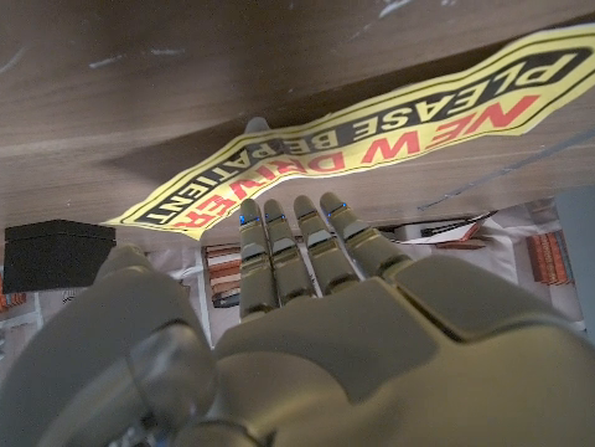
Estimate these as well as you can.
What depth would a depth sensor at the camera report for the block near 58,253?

Around 28.9 centimeters.

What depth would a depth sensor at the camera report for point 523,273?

Around 70.9 centimeters.

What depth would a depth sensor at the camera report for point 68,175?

Around 17.9 centimeters.

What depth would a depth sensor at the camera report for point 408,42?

Around 11.0 centimeters.

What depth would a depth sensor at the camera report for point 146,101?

Around 11.7 centimeters.

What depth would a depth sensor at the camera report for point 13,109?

Around 10.7 centimeters.

